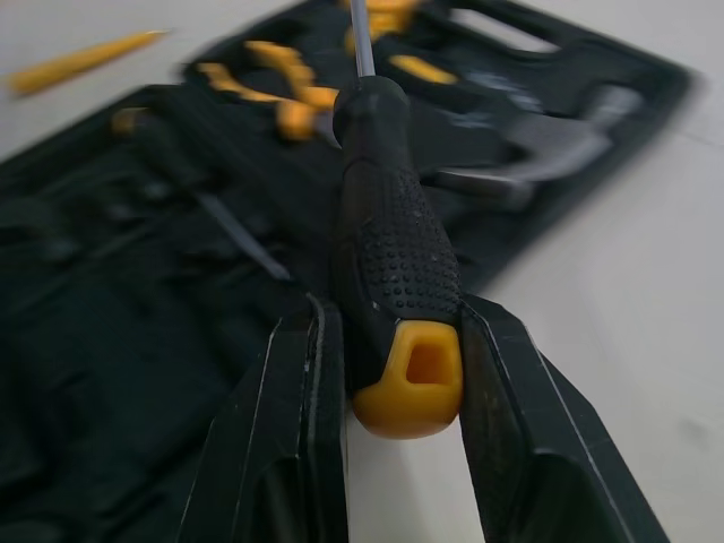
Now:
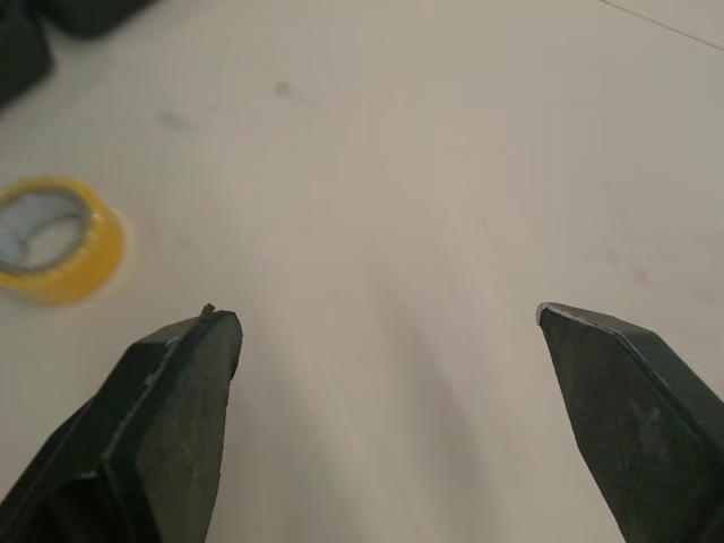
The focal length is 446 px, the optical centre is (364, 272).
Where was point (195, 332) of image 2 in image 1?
on the gripper
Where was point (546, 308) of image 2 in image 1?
on the gripper
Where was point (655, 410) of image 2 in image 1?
on the gripper
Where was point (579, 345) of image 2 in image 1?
on the gripper
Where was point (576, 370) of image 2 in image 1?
on the gripper
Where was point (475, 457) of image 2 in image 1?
out of view
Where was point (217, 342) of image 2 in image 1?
on the gripper
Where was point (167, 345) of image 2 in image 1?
on the gripper
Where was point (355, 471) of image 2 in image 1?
out of view
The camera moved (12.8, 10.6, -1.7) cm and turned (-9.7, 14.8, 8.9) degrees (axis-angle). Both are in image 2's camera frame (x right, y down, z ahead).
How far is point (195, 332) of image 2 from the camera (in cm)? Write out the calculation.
In image 1: it moves with the camera, so can't triangulate
Depth by eye ~ 7.7 cm
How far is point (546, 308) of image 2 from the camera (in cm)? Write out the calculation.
In image 1: it moves with the camera, so can't triangulate
Depth by eye ~ 9.8 cm
